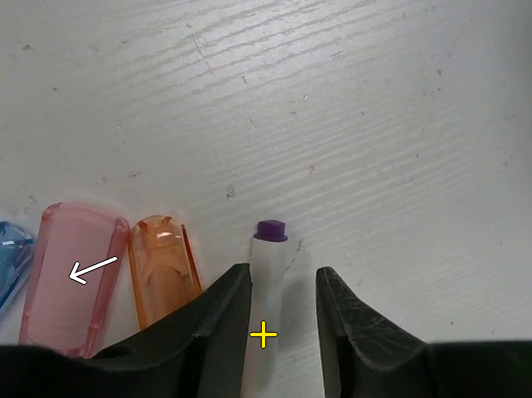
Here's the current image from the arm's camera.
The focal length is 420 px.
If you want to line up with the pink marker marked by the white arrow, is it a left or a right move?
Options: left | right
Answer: left
